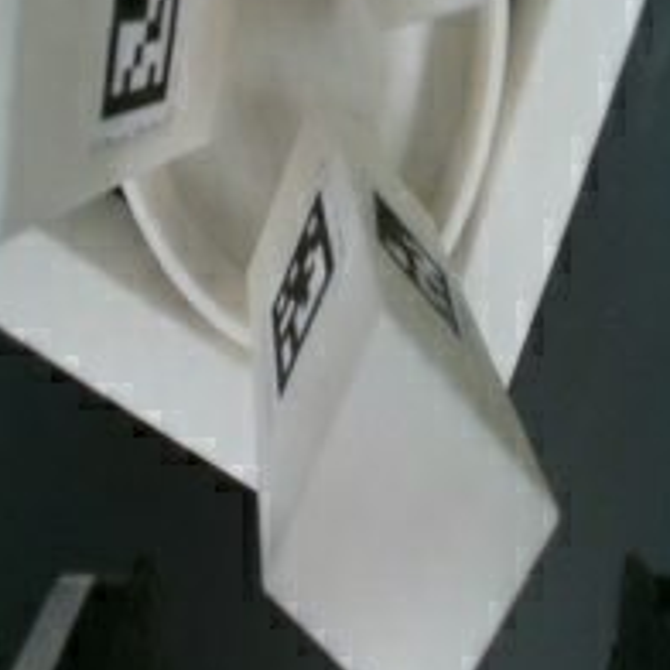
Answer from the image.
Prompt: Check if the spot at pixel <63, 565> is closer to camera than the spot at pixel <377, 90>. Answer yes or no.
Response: no

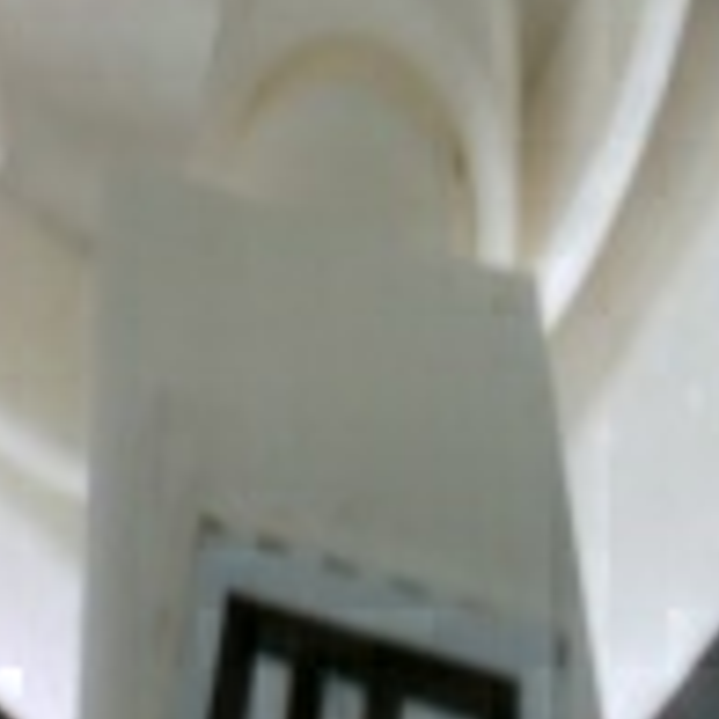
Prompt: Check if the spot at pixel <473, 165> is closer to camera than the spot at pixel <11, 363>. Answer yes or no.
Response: yes

